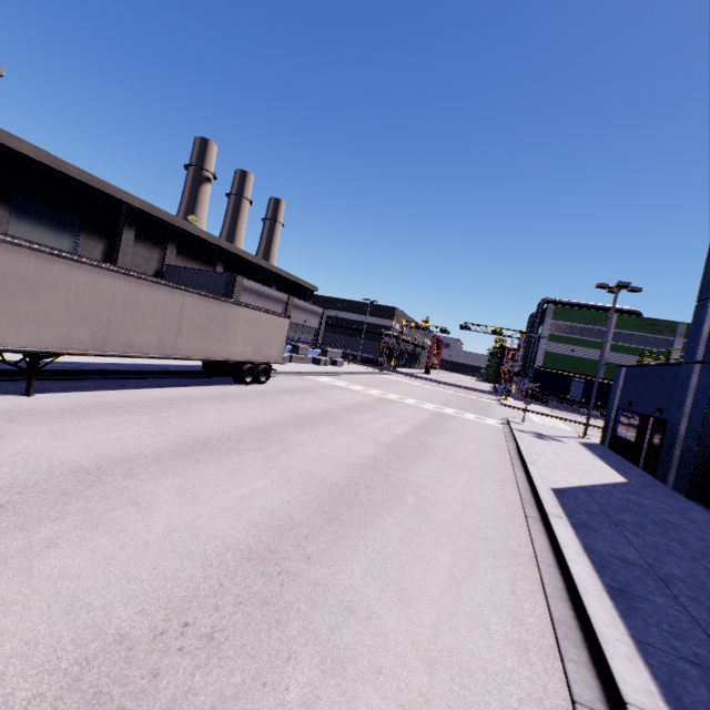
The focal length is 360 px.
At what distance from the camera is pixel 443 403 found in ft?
94.5

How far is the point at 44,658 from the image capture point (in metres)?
3.04

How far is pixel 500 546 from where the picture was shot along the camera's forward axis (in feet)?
22.0

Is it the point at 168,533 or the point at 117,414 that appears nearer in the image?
the point at 168,533

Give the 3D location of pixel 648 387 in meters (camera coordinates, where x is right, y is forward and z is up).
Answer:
(14.56, 17.61, -1.62)

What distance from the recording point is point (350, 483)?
27.0 feet

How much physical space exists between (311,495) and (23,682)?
472cm

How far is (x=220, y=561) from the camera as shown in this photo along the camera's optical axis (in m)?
4.68

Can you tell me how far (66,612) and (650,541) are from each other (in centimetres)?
1034

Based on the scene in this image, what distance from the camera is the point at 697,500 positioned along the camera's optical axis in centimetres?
1267

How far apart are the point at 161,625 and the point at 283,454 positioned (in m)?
5.67

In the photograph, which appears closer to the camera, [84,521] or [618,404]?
[84,521]

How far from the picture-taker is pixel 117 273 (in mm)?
10992

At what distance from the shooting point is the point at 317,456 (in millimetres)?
9625

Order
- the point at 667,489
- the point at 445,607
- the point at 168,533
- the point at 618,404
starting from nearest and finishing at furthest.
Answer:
the point at 445,607 → the point at 168,533 → the point at 667,489 → the point at 618,404

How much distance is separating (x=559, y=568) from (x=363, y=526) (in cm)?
349

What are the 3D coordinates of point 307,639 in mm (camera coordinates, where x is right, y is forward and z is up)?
(-501, 3770, -3022)

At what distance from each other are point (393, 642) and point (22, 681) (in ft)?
10.9

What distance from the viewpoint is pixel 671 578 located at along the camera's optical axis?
626 centimetres

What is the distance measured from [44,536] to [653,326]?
211ft

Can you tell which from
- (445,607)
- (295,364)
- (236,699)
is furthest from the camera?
(295,364)

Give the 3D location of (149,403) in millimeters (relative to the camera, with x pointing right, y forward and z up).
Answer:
(-6594, 11375, -1546)

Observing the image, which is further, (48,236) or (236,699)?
(48,236)
